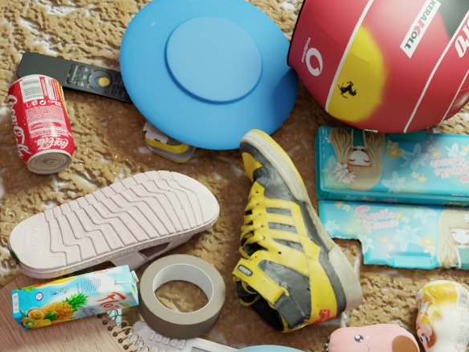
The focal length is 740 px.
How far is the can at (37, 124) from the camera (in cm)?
87.0
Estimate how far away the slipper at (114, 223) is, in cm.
83.0
